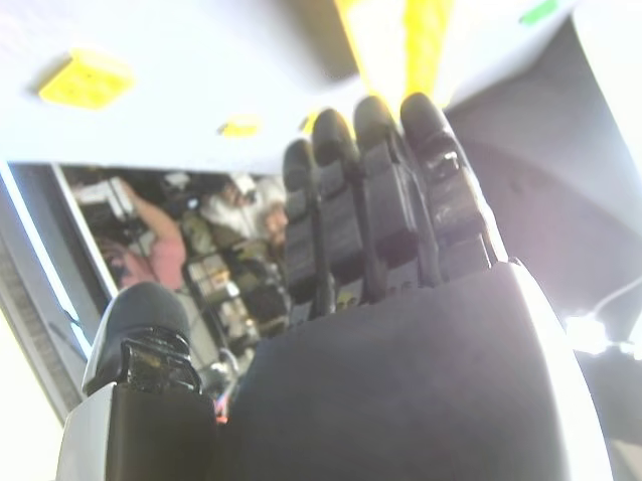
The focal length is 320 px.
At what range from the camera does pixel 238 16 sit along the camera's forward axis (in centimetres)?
21.1

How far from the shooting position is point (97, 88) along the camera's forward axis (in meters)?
0.218

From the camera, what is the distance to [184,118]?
0.298 m

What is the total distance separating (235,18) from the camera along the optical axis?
0.212 m

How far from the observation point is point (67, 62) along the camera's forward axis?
0.641 ft

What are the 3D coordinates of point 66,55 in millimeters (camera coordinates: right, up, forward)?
(-152, 110, 191)

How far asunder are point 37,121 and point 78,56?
71mm

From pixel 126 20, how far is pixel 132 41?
16 mm

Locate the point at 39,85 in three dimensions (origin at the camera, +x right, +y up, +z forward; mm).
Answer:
(-178, 98, 203)

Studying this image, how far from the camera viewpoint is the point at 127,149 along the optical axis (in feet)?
1.015

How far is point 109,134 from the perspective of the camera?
277 mm

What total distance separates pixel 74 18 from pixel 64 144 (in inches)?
5.08

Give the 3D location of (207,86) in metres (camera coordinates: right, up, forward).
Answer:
(-0.094, 0.129, 0.268)

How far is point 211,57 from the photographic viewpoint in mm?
238

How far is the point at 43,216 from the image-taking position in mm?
419

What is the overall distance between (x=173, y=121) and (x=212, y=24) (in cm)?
11.1

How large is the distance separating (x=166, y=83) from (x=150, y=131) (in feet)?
0.223

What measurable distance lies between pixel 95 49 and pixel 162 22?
44 millimetres
